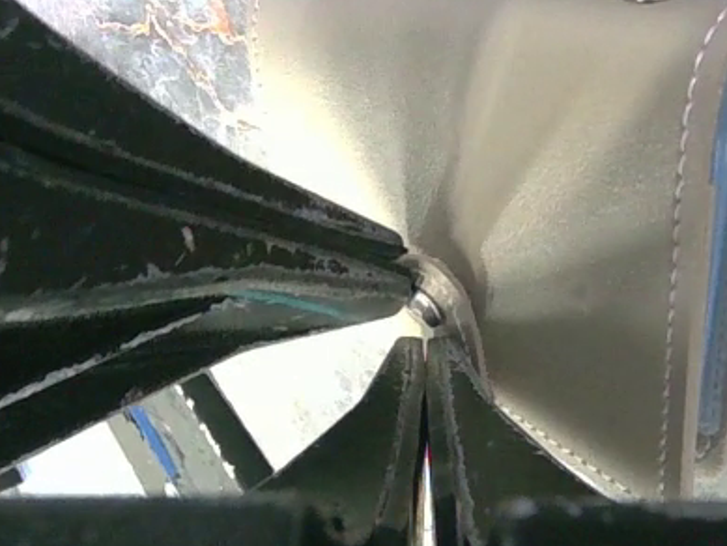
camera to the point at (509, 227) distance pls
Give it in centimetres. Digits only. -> 12.5
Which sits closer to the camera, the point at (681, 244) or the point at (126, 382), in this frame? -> point at (681, 244)
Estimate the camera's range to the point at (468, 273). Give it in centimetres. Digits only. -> 13.6
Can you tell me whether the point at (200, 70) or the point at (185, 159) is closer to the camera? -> point at (185, 159)
